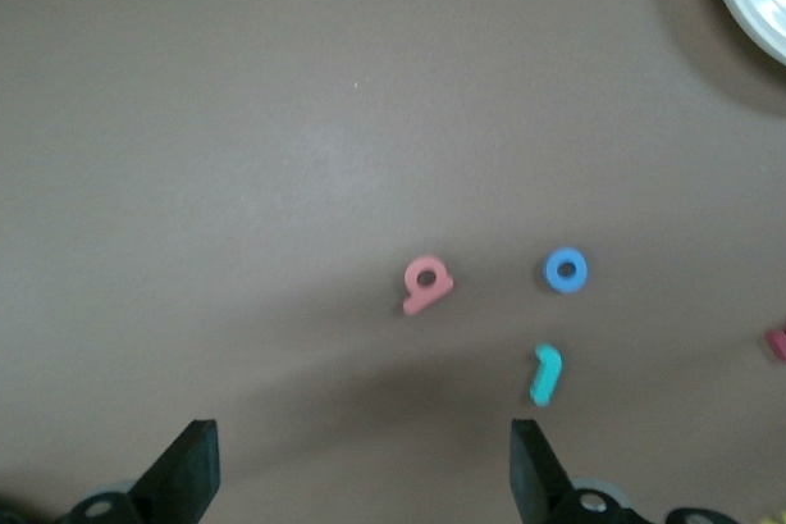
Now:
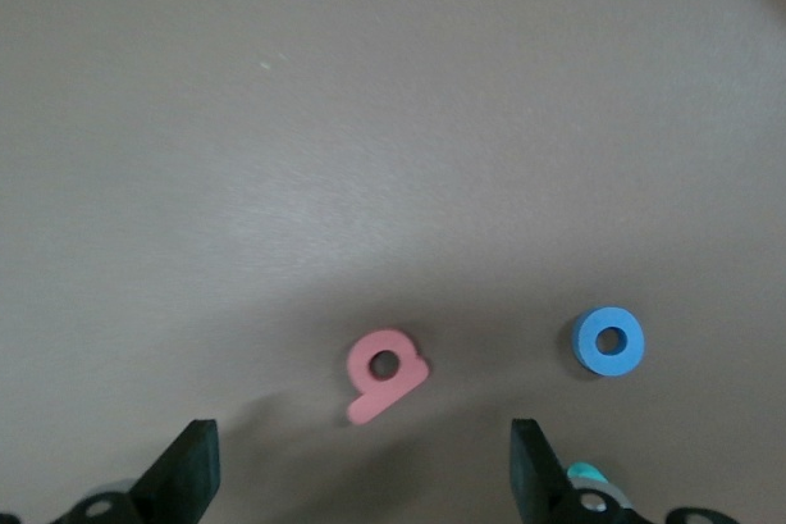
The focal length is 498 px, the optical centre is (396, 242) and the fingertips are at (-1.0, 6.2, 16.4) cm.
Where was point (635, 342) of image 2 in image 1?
[581, 272]
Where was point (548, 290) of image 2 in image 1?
[529, 237]
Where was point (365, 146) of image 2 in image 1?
[418, 140]
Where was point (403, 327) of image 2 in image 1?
[439, 255]
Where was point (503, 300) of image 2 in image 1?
[501, 242]
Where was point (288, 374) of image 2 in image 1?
[365, 283]
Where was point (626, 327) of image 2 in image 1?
[576, 262]
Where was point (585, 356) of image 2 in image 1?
[550, 280]
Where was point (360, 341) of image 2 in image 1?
[412, 262]
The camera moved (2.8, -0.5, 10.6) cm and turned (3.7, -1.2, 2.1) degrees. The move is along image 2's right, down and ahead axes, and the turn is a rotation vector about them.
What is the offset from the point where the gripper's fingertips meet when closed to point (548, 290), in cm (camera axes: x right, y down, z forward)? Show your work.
Same point in image 1: (529, 237)
Lens distortion: small
Without the rotation = (529, 237) rotated by (-3.7, 1.2, -2.1) degrees = (541, 264)
Disparity in y = 264 - 290 = -26 px
Pixels from centre = 264 - 242 = 22 px
Depth = (focal length * move down - pixels from centre * move ahead) / disparity = (498 * (-0.5) - 22 * 10.6) / (-26) = (-249 - 233.2) / (-26) = -482.2 / (-26) = 18.5 cm
Right of the camera = (x - centre x) * depth / focal length = (548 - 396) * 18.5 / 498 = 5.6 cm
Down from the camera = (y - centre y) * depth / focal length = (290 - 242) * 18.5 / 498 = 1.8 cm
From the fingertips = (right, down, depth) - fingertips = (5.6, 1.8, 18.5) - (-1.0, 6.2, 16.4) = (6.6, -4.4, 2.1) cm
Between the fingers? no
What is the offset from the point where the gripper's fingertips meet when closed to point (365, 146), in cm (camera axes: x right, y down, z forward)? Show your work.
Same point in image 1: (418, 140)
Lens distortion: small
Without the rotation = (418, 140) rotated by (-3.7, 1.2, -2.1) degrees = (425, 172)
Disparity in x = 425 - 365 = 60 px
Pixels from centre = 425 - 396 = 29 px
Depth = (focal length * move right - pixels from centre * move ahead) / disparity = (498 * 2.8 - 29 * 10.6) / 60 = (1394.4 - 307.4) / 60 = 1087 / 60 = 18.1 cm
Right of the camera = (x - centre x) * depth / focal length = (365 - 396) * 18.1 / 498 = -1.1 cm
Down from the camera = (y - centre y) * depth / focal length = (146 - 242) * 18.1 / 498 = -3.5 cm
From the fingertips = (right, down, depth) - fingertips = (-1.1, -3.5, 18.1) - (-1.0, 6.2, 16.4) = (-0.1, -9.7, 1.7) cm
Between the fingers? no
